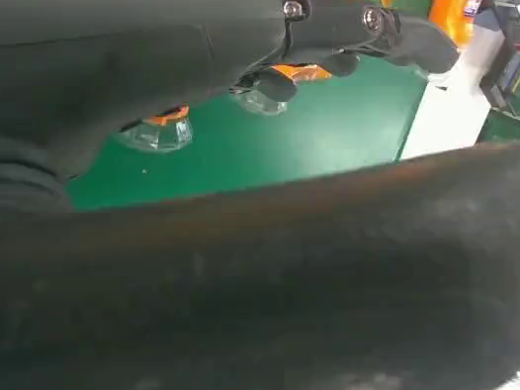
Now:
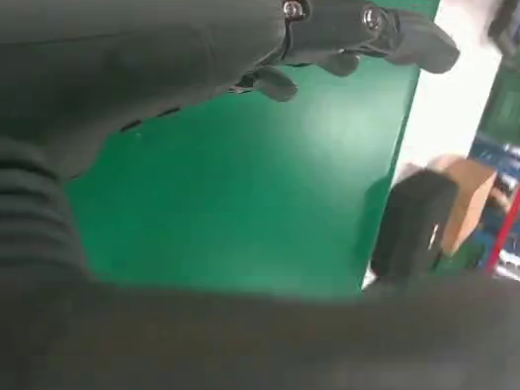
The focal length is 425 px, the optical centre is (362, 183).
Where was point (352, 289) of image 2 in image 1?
hidden
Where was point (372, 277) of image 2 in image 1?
hidden
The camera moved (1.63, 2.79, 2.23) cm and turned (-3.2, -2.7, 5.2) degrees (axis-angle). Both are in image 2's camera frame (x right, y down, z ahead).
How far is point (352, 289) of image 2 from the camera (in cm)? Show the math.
In image 1: hidden, so can't triangulate
Depth ≈ 96.7 cm
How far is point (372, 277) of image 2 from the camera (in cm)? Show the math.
In image 1: hidden, so can't triangulate
Depth ≈ 106.6 cm
